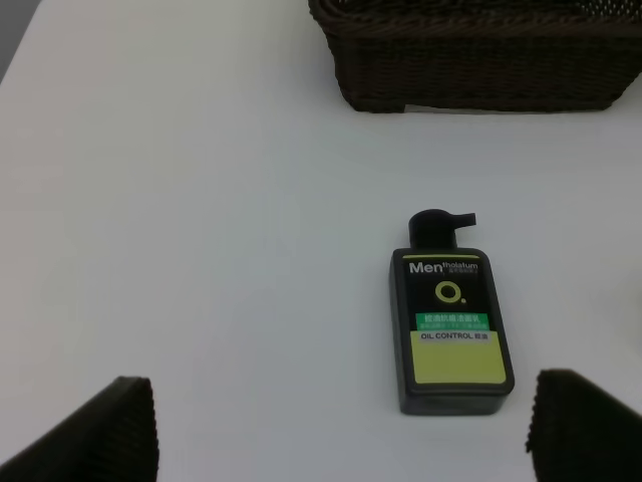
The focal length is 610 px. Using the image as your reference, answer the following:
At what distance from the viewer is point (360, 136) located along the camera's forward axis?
0.53 meters

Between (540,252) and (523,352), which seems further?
(540,252)

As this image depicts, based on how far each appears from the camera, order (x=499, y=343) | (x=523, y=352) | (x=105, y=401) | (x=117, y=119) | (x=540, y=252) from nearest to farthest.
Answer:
(x=105, y=401), (x=499, y=343), (x=523, y=352), (x=540, y=252), (x=117, y=119)

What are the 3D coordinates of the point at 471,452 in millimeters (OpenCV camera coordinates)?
(88, 126, 372)

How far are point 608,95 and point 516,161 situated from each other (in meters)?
0.10

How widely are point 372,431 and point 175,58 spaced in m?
0.40

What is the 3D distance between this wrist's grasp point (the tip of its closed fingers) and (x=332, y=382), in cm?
28.0

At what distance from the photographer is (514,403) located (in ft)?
1.28

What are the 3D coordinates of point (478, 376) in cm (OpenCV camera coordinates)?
(9.0, 7.7, 36.0)

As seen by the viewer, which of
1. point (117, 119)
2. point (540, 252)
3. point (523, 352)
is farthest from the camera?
point (117, 119)

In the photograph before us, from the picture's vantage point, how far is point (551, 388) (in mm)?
112

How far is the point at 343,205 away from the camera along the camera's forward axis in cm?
48.3

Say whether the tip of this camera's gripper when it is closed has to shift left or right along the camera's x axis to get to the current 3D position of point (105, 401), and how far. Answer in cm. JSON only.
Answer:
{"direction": "left", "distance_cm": 4.1}

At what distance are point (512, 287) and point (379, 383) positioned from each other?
123mm

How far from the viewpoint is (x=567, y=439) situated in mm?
107

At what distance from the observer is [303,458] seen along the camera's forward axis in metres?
0.37

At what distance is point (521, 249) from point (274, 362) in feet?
0.66

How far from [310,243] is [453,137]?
6.54 inches

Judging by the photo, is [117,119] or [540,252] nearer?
[540,252]

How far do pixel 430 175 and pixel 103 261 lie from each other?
26.4 cm

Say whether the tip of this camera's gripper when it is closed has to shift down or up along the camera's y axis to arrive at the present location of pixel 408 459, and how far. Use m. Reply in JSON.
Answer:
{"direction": "down", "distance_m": 0.099}

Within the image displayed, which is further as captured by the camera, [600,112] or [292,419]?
[600,112]

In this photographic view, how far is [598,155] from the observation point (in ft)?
1.69

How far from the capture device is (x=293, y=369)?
1.320 feet

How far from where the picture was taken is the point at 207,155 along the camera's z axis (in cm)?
51.3

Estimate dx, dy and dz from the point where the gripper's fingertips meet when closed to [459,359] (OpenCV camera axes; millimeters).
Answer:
(77, 39, 242)

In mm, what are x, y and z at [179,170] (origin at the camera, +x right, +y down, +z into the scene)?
(-122, -62, 503)
